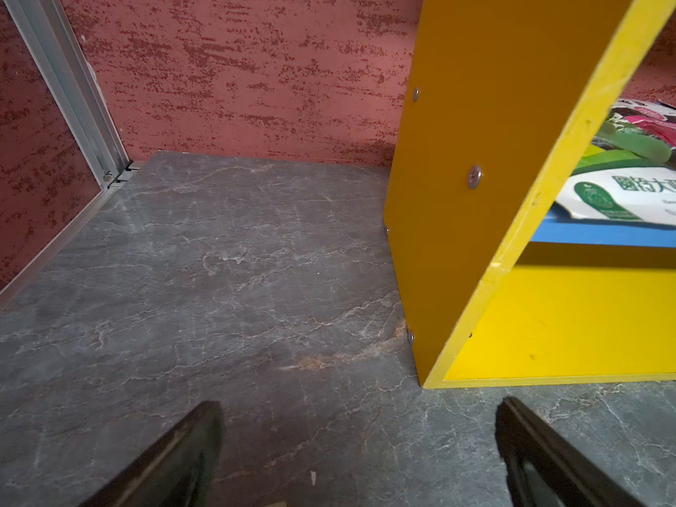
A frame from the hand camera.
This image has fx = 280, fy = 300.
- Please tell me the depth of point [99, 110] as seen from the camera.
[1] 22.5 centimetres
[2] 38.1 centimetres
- 2
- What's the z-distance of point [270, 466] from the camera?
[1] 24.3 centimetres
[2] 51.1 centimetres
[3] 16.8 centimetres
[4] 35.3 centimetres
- 3
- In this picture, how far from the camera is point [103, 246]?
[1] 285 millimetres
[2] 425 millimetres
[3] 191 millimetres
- 1
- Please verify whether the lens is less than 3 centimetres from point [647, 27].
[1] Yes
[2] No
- 2
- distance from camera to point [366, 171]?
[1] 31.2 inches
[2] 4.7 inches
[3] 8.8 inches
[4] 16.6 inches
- 4
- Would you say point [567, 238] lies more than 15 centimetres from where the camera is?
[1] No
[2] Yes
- 1
